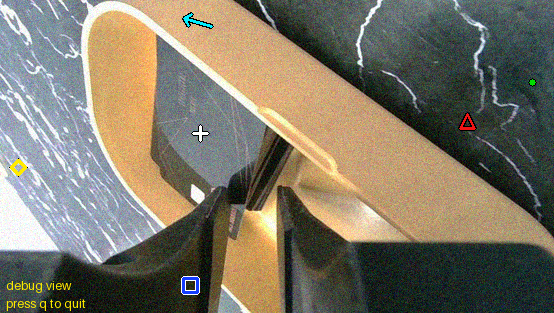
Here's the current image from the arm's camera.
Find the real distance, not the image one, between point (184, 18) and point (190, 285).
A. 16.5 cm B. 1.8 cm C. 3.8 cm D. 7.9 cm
D
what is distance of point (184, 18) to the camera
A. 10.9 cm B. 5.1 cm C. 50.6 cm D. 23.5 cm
A
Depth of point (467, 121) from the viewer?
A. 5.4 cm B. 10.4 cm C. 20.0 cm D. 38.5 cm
B
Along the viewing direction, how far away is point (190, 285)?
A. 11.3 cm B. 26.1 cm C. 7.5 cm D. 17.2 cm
C
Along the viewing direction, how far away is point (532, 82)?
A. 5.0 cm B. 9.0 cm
B
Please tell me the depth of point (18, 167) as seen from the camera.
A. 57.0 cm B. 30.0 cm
A
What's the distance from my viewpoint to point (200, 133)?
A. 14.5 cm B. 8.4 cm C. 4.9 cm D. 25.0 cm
A
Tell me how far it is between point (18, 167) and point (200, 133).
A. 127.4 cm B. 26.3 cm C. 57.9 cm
C
